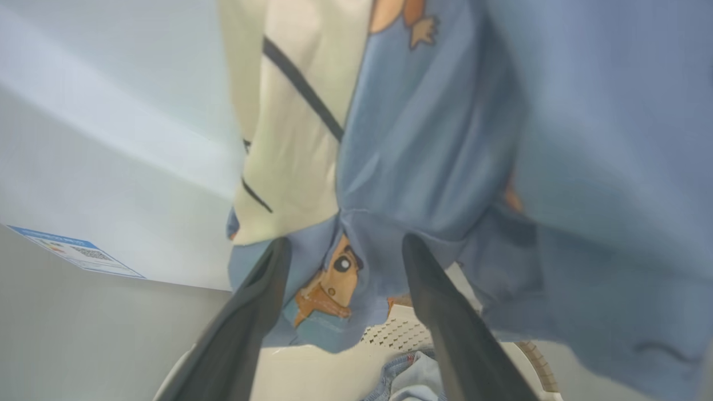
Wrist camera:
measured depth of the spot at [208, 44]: 78 millimeters
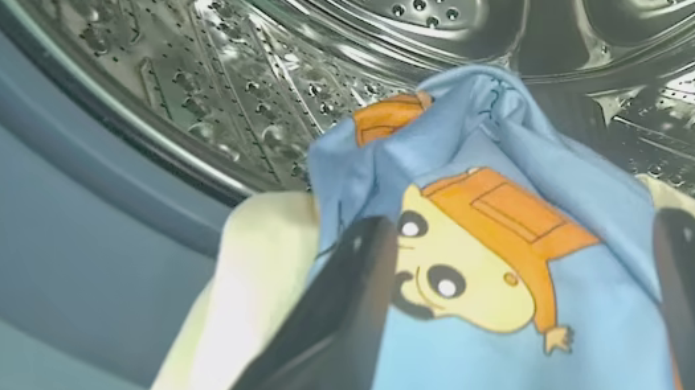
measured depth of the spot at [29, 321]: 147 millimeters
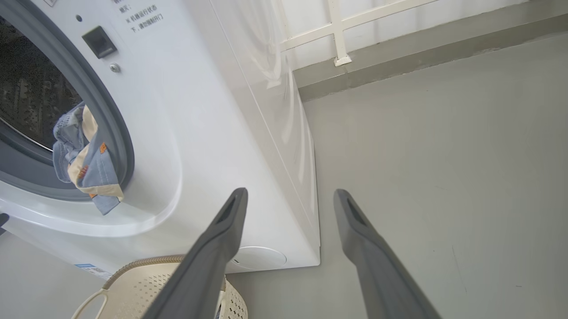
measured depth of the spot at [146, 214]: 343 millimeters
